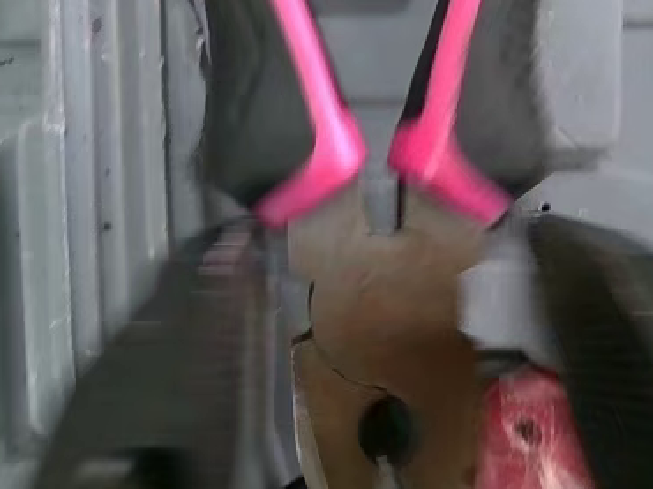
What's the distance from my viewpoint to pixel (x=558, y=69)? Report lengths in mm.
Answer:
111 millimeters from the camera.
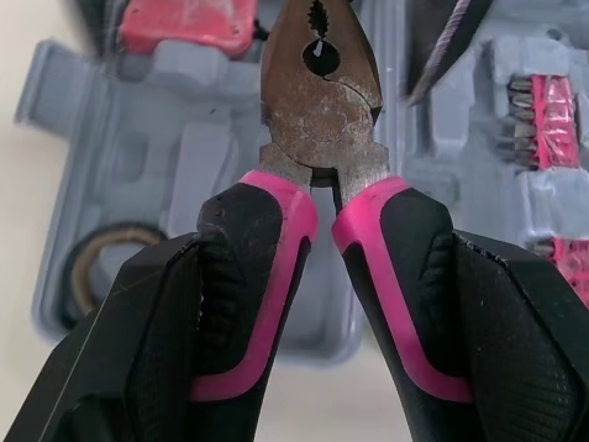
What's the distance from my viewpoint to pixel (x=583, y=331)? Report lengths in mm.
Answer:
63 millimeters from the camera.
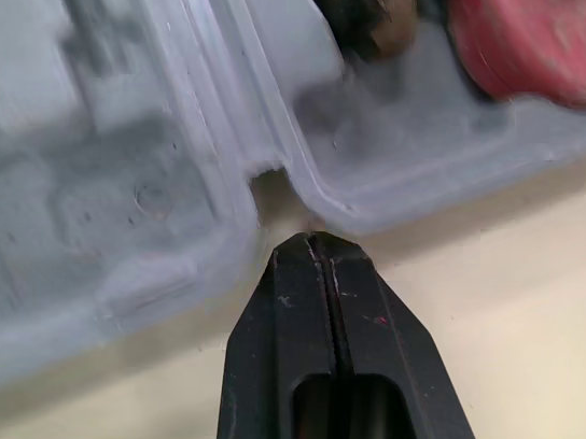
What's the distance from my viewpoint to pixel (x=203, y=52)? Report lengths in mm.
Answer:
79 millimeters from the camera.
